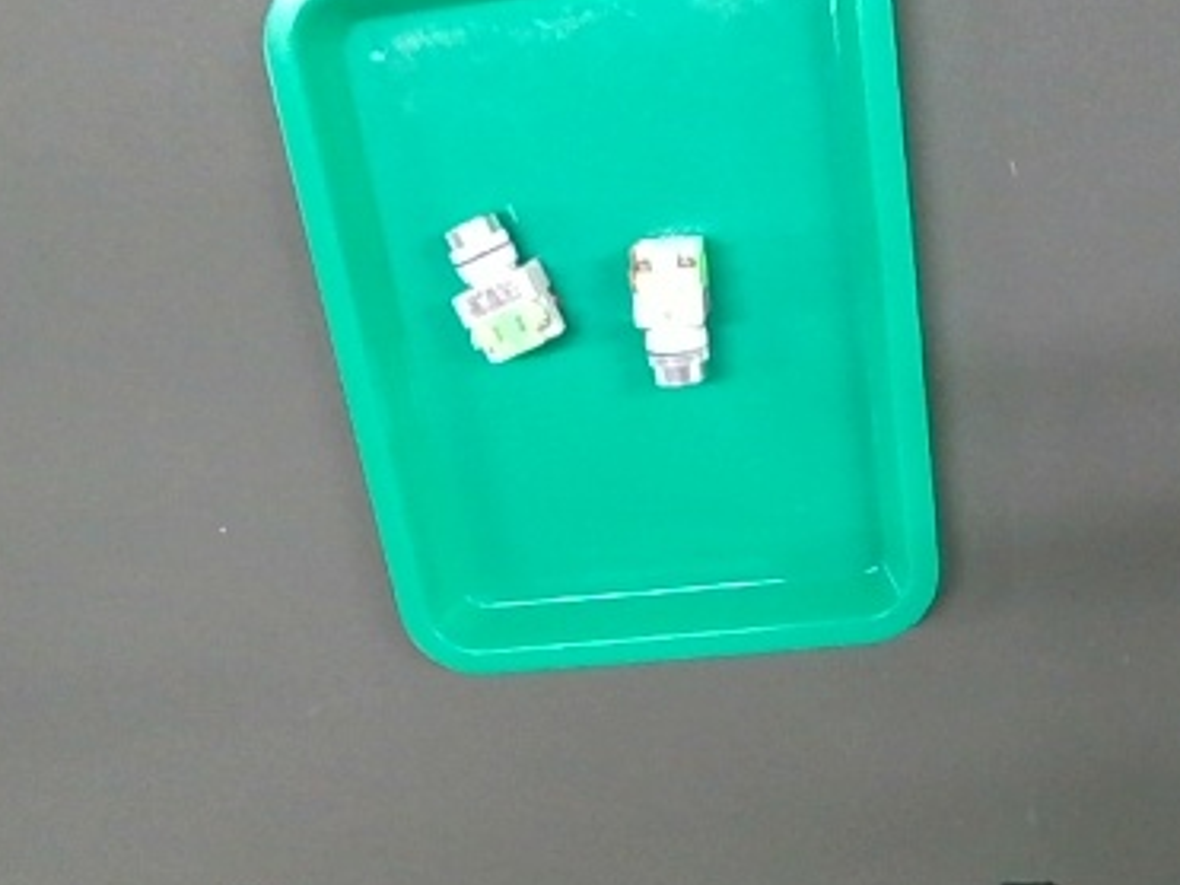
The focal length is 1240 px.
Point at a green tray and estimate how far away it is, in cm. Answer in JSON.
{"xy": [602, 81], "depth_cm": 53.8}
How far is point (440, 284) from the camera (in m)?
0.577
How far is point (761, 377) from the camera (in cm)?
57.8
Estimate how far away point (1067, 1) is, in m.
0.510
